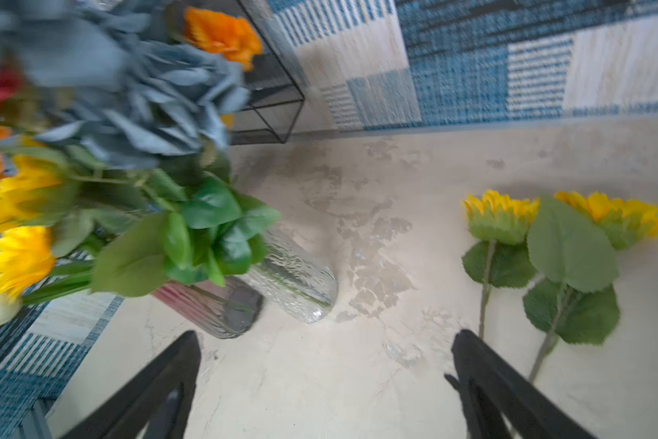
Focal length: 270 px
What's the horizontal offset of the big leaf @ (572, 254) from the tool tip in this view?
Answer: right 24.3cm
How much more forward travel do the fingers need to be level with the stem @ (492, 242)?
Answer: ~20.3cm
If I'm looking through this camera, how far away is the big leaf @ (572, 254)?
Answer: ~26.8cm
